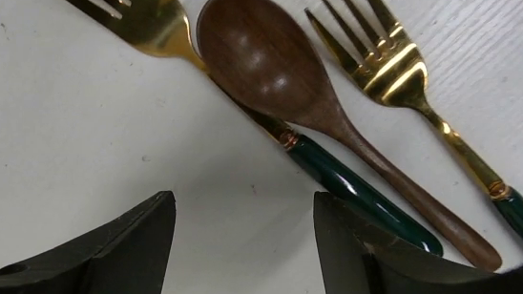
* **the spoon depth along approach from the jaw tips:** 0.025 meters
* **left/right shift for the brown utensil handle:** right: 0.097 meters
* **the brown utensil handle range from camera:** 0.158 meters
